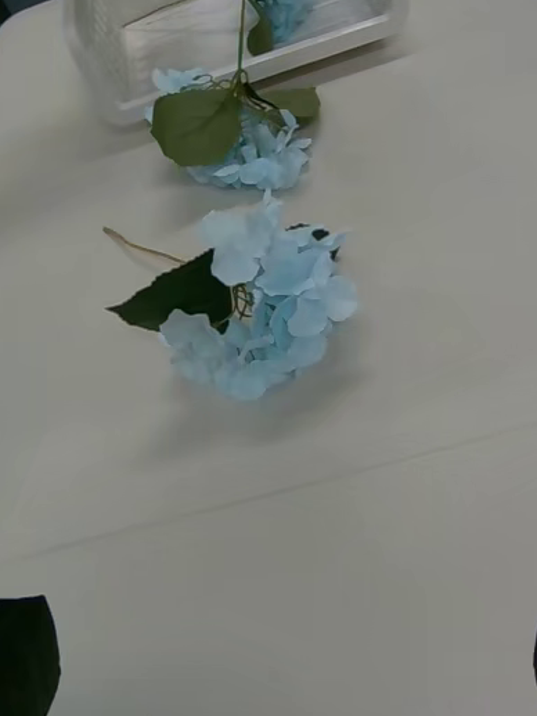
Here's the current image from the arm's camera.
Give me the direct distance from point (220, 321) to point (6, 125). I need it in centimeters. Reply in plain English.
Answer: As the crow flies, point (220, 321) to point (6, 125) is 54.2 centimeters.
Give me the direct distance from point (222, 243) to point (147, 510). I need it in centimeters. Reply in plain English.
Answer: As the crow flies, point (222, 243) to point (147, 510) is 21.2 centimeters.
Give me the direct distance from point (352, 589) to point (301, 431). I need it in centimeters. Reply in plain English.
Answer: As the crow flies, point (352, 589) to point (301, 431) is 11.8 centimeters.
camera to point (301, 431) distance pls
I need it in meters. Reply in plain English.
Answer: The depth of point (301, 431) is 0.423 meters.
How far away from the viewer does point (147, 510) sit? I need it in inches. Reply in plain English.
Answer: The estimated depth of point (147, 510) from the camera is 16.7 inches.
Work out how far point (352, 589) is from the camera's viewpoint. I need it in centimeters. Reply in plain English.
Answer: From the lens, point (352, 589) is about 36.2 centimeters away.
